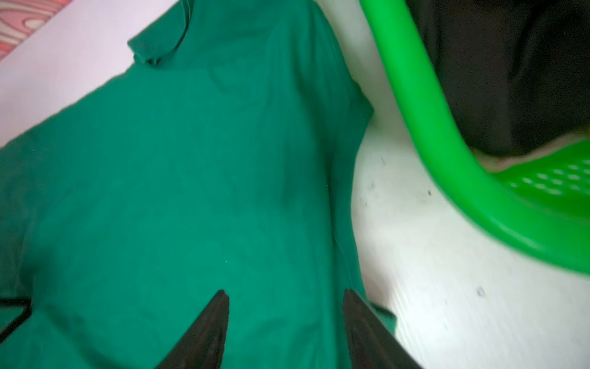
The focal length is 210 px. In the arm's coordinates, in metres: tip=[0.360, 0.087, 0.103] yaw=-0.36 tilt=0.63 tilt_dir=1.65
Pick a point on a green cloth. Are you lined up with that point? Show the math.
Green cloth: pixel (177, 191)
Spot straight below the gripper: (310, 257)
Error right in the picture: about -0.142 m
Error up in the picture: about 0.056 m
Picture right, in the arm's axes = (cos(yaw), sin(yaw)) = (cos(-0.36), sin(-0.36)) = (0.936, -0.352)
Picture up, in the arm's axes = (-sin(yaw), cos(yaw)) = (0.352, 0.936)
Move = error right * picture right + error up * picture up = -0.142 * (0.936, -0.352) + 0.056 * (0.352, 0.936) = (-0.113, 0.102) m
New position = tip + move = (0.360, 0.087) + (-0.113, 0.102) = (0.247, 0.189) m
Length of the move = sqrt((-0.113)^2 + 0.102^2) = 0.152 m
Lined up (within 0.02 m)? 0.152 >= 0.02, so no
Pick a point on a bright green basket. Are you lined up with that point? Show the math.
Bright green basket: pixel (502, 206)
Spot straight below the gripper: (310, 257)
Error right in the picture: about 0.081 m
Error up in the picture: about 0.041 m
Picture right, in the arm's axes = (cos(yaw), sin(yaw)) = (cos(-0.36), sin(-0.36)) = (0.936, -0.352)
Picture up, in the arm's axes = (-sin(yaw), cos(yaw)) = (0.352, 0.936)
Move = error right * picture right + error up * picture up = 0.081 * (0.936, -0.352) + 0.041 * (0.352, 0.936) = (0.090, 0.010) m
New position = tip + move = (0.360, 0.087) + (0.090, 0.010) = (0.450, 0.097) m
Length of the move = sqrt(0.090^2 + 0.010^2) = 0.091 m
Lined up (within 0.02 m)? 0.091 >= 0.02, so no
